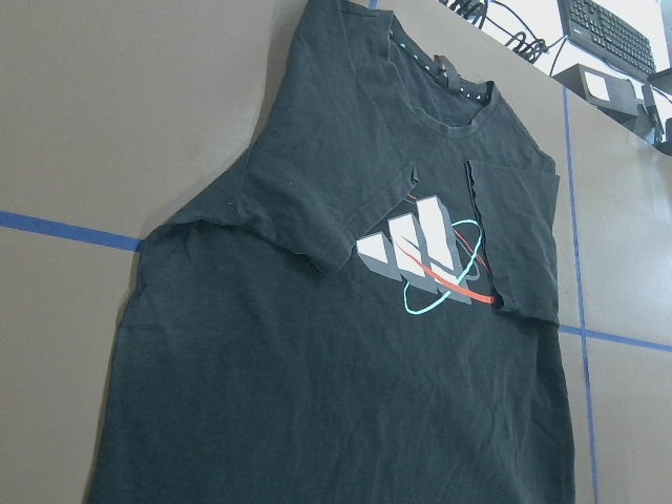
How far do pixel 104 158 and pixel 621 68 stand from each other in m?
1.233

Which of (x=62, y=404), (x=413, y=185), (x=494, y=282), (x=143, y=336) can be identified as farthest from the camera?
(x=494, y=282)

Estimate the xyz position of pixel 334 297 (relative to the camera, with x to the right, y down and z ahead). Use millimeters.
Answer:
(-2, 39, 449)

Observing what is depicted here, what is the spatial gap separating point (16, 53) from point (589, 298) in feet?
2.395

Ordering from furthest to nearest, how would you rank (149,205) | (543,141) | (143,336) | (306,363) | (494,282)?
(543,141), (494,282), (306,363), (149,205), (143,336)

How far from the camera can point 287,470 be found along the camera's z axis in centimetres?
38.8

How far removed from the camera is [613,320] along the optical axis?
2.428 feet

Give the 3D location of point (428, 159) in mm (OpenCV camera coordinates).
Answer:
(106, -110, 562)

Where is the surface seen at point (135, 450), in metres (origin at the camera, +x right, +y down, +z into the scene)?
(-0.136, 0.133, 0.329)

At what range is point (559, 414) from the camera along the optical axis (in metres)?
0.588

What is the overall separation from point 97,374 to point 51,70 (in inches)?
8.54

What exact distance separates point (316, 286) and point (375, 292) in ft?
0.224

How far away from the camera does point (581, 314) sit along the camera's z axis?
69.1 cm

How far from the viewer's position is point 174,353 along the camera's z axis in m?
0.357

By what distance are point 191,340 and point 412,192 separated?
29.0 cm

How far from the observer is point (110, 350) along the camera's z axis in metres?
0.336

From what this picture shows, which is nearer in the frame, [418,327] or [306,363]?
[306,363]

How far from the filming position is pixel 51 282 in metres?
0.322

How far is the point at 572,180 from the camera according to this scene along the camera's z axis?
2.466 feet

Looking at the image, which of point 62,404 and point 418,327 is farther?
point 418,327

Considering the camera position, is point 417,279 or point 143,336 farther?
point 417,279

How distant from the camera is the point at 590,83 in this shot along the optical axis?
36.35 inches

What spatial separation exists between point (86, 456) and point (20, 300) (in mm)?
109
